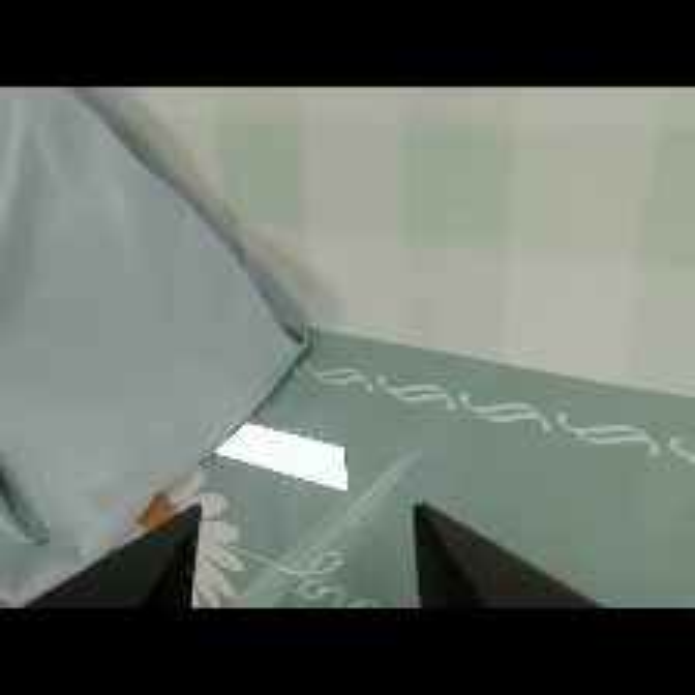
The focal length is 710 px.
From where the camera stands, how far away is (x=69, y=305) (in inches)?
14.38

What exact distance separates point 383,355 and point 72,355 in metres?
0.182

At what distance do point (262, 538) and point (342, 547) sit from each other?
0.162 ft

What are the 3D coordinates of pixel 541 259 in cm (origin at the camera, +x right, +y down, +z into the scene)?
(7.8, -4.1, 23.1)

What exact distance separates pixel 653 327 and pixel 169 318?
0.208 meters

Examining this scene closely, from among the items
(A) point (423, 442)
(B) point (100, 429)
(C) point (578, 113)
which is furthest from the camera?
(B) point (100, 429)

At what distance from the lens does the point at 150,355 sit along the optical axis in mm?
355

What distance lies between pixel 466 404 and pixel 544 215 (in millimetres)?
77

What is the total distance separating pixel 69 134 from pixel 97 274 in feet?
0.214

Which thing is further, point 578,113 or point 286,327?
point 286,327

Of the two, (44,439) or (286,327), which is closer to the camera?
(286,327)

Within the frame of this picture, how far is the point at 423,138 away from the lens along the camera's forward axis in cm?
23.6

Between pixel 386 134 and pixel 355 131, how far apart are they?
0.012 metres

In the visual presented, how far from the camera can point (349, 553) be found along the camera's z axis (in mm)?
339

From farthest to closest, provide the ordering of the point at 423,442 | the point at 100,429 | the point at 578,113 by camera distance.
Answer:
1. the point at 100,429
2. the point at 423,442
3. the point at 578,113

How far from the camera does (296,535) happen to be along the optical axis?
353mm

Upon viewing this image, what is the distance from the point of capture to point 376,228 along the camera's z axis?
0.850 feet

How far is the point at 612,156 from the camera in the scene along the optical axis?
208 millimetres

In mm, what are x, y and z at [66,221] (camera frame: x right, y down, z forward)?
(-114, -80, 346)

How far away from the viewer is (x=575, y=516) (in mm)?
263

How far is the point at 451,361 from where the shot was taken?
0.265 m

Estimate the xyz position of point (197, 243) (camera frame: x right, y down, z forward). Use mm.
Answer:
(-45, -62, 309)
